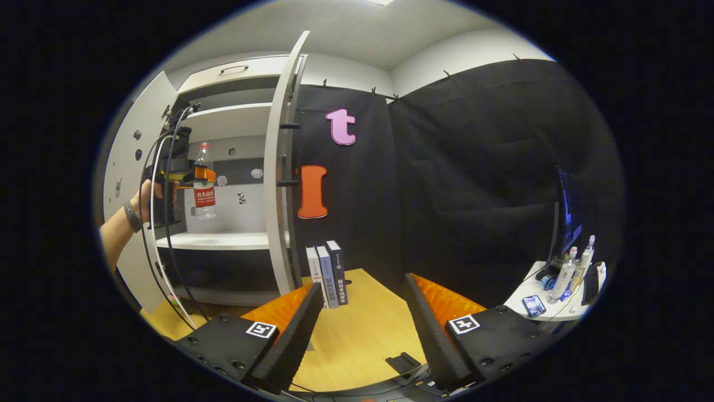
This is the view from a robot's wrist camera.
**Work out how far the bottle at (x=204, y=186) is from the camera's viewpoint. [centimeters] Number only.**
31.2

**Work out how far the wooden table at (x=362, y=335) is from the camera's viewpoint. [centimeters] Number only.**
43.2

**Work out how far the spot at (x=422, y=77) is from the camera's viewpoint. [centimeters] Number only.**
132.0

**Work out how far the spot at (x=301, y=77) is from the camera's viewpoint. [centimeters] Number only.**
42.7

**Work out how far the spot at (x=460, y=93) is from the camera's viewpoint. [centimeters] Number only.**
71.0

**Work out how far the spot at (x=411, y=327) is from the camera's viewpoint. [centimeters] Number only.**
45.5

